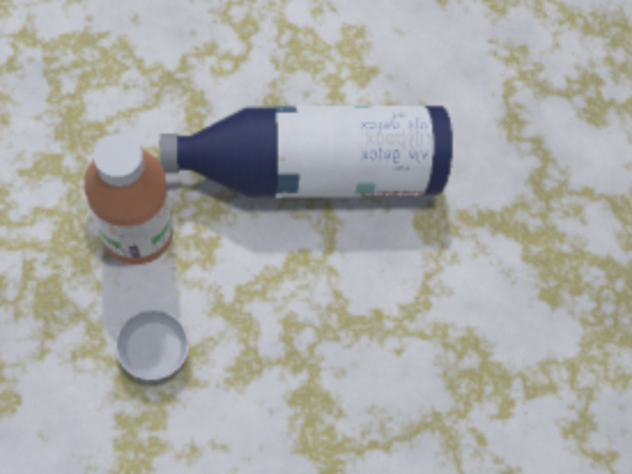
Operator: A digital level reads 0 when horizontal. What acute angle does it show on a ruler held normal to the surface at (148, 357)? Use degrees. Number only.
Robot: 89
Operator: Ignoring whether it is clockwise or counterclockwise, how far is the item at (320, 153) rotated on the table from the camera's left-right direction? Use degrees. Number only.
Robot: 4
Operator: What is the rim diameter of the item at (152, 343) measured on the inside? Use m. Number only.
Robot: 0.05
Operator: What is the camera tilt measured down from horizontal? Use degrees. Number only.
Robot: 66
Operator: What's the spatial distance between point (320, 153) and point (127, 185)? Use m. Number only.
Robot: 0.15
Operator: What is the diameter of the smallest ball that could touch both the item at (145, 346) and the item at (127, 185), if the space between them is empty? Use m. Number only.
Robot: 0.04
